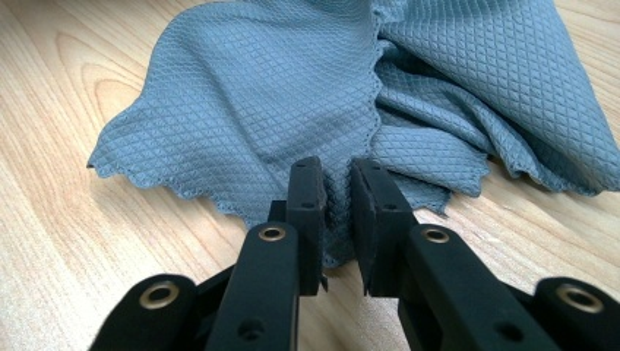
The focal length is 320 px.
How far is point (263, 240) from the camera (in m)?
0.061
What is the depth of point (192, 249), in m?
0.105
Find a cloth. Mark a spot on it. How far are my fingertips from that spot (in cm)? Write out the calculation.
Where the fingertips would meet: at (334, 193), depth ≈ 11.2 cm
Cloth: at (293, 94), depth ≈ 10.8 cm
Forward = object depth - fingertip depth = 10.8 - 11.2 = -0.4 cm
Right of the fingertips ≈ -1.4 cm
Down from the fingertips ≈ -3.4 cm
Total distance = sqrt(forward^2 + right^2 + down^2) = sqrt((-0.4)^2 + (-1.4)^2 + (-3.4)^2) = 3.7 cm
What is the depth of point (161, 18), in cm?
16.8
